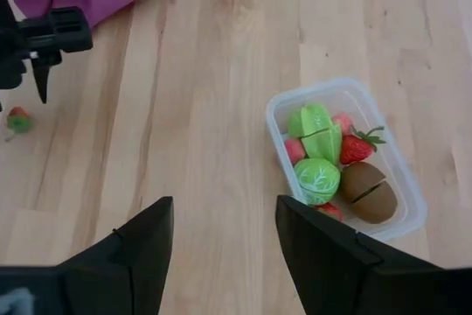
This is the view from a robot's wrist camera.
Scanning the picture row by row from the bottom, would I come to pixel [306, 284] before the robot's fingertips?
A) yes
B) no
A
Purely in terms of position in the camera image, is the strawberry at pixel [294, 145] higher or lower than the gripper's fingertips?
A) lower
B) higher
B
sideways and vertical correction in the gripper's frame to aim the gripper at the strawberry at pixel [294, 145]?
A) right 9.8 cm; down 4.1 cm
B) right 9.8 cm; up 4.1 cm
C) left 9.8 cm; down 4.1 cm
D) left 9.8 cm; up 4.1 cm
A
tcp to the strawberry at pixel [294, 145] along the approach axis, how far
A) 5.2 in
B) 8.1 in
B
